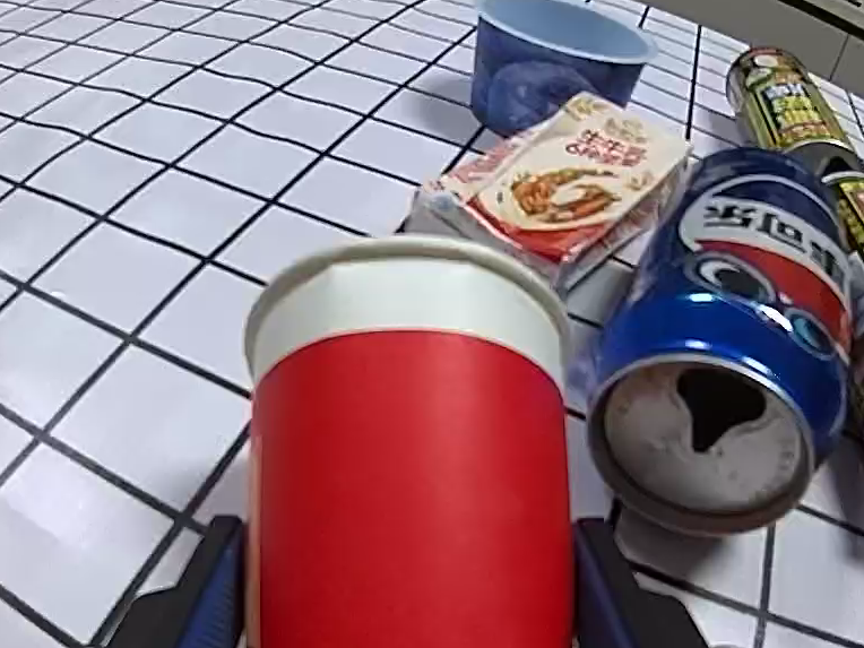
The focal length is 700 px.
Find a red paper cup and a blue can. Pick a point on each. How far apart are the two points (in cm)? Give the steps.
Red paper cup: pixel (407, 533), depth ≈ 9.0 cm
Blue can: pixel (720, 364), depth ≈ 12.4 cm
Offset across the image ≈ 6.4 cm
Depth offset = 12.4 - 9.0 = 3.4 cm
Total distance = √(offset across the image² + depth offset²) = √(6.4² + 3.4²) = 7.2 cm
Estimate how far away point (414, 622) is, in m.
0.09
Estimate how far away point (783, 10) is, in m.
1.24
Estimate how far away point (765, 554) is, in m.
0.16
